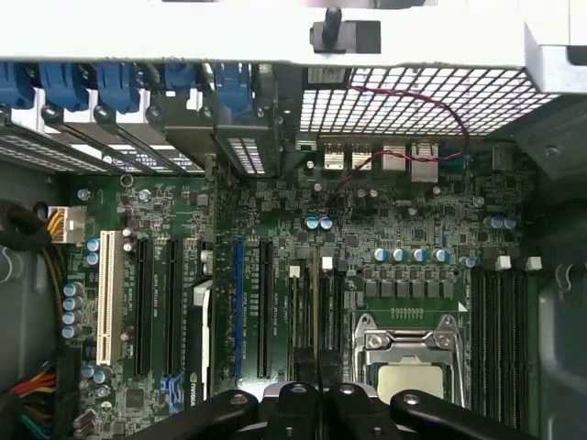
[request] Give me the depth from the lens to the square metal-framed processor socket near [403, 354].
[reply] 23.9 cm.
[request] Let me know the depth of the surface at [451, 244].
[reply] 24.9 cm.
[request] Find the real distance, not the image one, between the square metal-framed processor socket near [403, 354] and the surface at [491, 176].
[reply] 13.7 cm.
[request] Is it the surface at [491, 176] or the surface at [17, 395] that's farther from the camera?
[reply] The surface at [491, 176].
